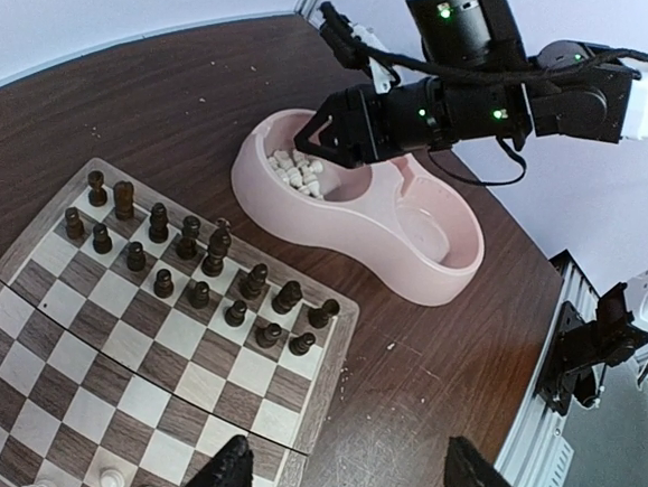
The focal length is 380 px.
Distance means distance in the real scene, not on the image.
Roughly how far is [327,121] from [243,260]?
14.4 cm

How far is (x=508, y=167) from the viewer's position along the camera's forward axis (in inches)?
23.16

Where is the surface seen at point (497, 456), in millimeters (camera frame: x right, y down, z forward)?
(189, 233, 338)

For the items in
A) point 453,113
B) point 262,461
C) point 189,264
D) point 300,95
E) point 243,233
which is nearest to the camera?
point 262,461

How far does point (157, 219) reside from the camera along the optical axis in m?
0.268

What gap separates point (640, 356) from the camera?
0.554 metres

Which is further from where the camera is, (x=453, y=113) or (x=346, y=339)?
(x=346, y=339)

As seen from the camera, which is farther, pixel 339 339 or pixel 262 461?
pixel 339 339

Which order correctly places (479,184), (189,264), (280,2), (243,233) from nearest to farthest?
(189,264) < (243,233) < (479,184) < (280,2)

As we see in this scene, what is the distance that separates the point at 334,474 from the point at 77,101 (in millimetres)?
468

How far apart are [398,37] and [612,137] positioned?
1.699ft

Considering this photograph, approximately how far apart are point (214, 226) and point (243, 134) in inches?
5.96

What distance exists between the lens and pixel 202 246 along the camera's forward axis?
1.005ft

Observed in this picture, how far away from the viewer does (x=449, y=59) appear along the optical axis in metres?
0.230

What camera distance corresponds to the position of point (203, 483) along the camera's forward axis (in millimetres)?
67

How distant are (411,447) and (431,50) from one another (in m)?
0.336

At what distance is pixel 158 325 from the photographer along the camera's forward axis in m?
0.258

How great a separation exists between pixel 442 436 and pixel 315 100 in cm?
45.7

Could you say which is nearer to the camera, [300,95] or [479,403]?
[479,403]

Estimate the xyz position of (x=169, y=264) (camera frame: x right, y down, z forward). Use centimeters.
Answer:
(-12.4, 1.6, 28.6)

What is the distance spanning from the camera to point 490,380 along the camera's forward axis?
1.274ft

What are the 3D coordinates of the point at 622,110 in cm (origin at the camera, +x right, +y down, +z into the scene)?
(20.3, -9.5, 19.2)

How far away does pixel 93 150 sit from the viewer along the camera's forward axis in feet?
1.094
